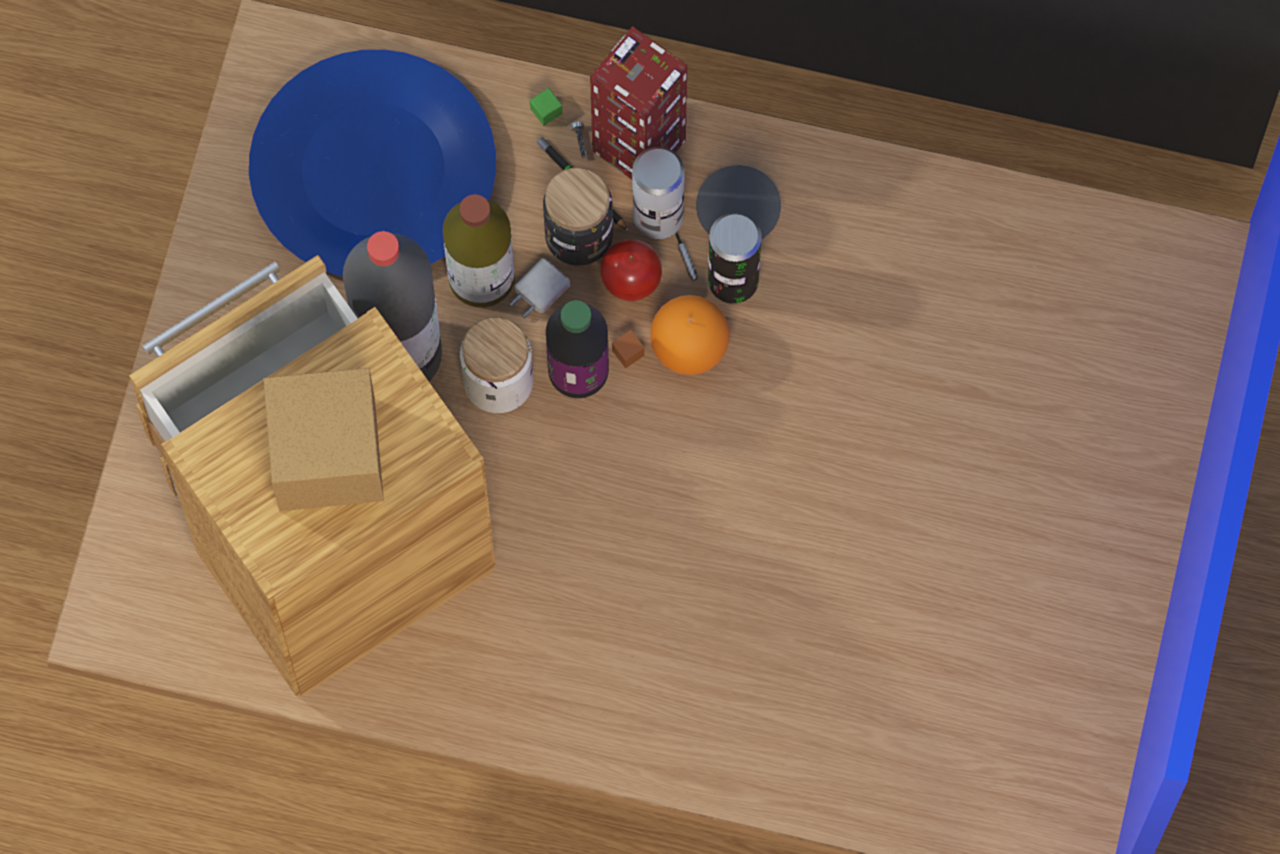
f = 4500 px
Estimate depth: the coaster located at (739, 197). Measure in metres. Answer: 4.72 m
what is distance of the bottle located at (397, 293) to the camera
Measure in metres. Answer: 4.42 m
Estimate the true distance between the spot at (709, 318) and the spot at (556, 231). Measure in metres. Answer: 0.18 m
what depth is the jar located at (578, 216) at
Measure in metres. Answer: 4.60 m
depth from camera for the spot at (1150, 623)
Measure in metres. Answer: 4.57 m
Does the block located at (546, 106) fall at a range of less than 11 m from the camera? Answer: Yes
